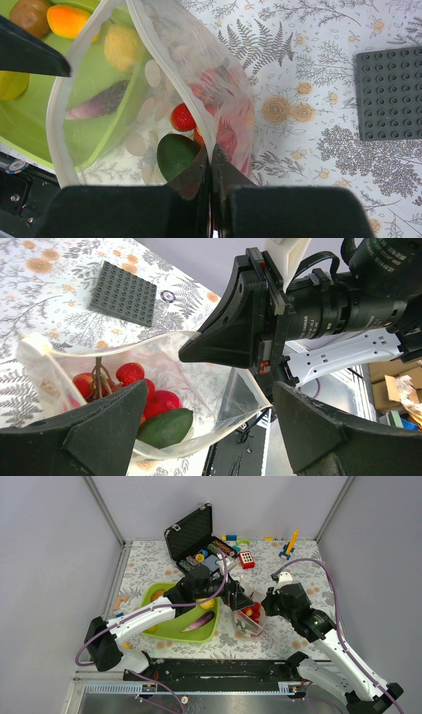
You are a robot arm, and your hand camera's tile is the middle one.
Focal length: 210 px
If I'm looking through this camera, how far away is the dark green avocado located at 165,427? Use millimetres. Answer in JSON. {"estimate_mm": 290}
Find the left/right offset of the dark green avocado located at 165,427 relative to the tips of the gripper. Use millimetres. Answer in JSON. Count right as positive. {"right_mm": -61}
